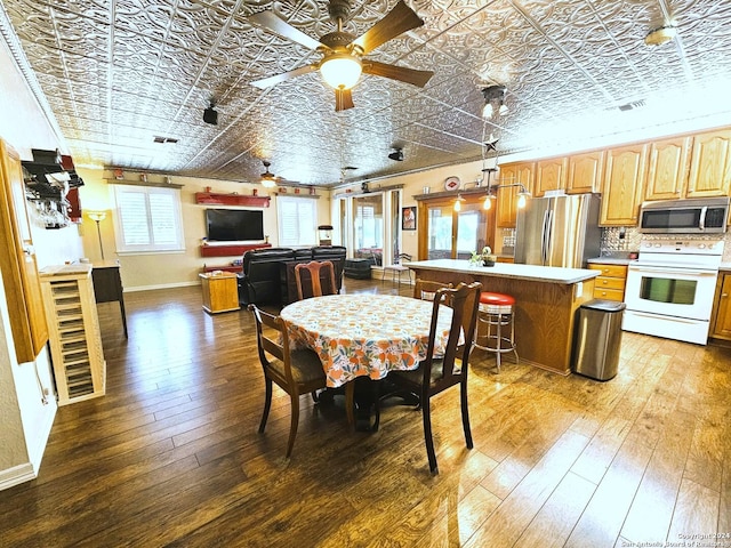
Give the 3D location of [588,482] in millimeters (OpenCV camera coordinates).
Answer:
(1169, 1091, 1623)

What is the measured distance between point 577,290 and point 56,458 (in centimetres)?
390

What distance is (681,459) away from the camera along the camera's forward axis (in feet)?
5.79

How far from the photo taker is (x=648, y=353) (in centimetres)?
324

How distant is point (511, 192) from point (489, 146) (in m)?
1.59

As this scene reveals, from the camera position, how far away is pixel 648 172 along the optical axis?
3.77 meters

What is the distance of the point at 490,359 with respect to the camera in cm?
318

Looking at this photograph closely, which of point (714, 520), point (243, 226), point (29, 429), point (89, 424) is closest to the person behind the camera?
point (714, 520)

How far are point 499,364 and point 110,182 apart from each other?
25.5 feet

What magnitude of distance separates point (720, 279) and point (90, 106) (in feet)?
22.9

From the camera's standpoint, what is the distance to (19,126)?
226cm

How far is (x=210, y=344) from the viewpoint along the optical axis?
3578 mm

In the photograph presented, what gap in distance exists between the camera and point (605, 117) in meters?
3.77

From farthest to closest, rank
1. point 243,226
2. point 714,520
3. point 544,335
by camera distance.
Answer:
point 243,226, point 544,335, point 714,520

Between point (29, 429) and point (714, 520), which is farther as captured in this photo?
point (29, 429)

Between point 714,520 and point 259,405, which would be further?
point 259,405

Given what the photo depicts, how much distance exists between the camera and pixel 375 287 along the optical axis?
22.7ft

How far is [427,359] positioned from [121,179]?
7555 millimetres

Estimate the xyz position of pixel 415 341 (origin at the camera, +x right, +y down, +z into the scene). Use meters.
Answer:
(0.27, 0.37, 1.68)

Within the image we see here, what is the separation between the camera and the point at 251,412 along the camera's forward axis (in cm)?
225

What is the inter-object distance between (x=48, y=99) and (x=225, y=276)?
2.71 meters

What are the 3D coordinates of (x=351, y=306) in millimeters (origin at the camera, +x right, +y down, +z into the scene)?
(-104, 238, 2270)

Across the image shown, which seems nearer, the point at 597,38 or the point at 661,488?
the point at 661,488
